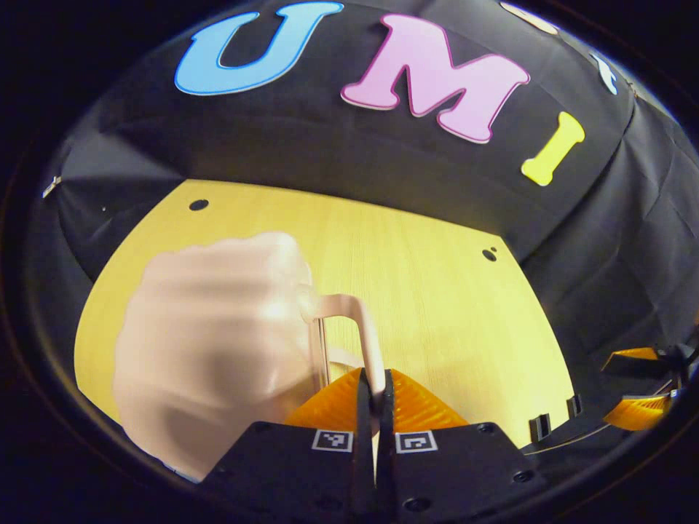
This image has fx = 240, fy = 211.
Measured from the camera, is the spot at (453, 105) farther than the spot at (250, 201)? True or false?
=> False
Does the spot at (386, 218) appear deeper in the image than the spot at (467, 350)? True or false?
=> True
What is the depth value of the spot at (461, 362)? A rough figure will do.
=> 37 cm
